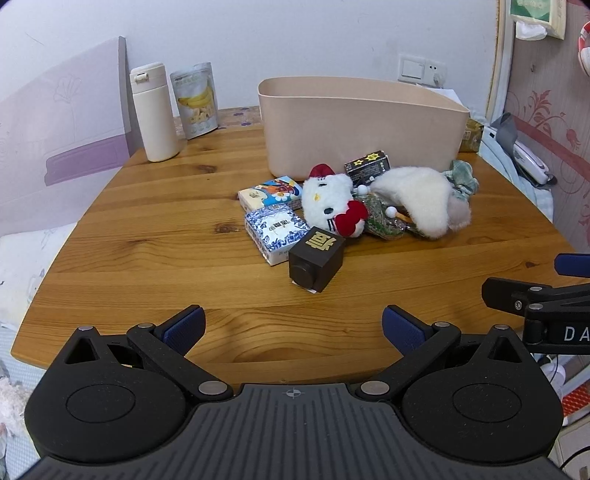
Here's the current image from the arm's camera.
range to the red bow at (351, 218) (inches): 9.0
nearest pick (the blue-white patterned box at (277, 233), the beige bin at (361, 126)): blue-white patterned box
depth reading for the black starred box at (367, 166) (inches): 11.7
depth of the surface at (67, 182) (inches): 24.2
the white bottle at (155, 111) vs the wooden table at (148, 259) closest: wooden table
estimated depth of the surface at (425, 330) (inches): 3.8
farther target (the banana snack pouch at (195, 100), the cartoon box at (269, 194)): banana snack pouch
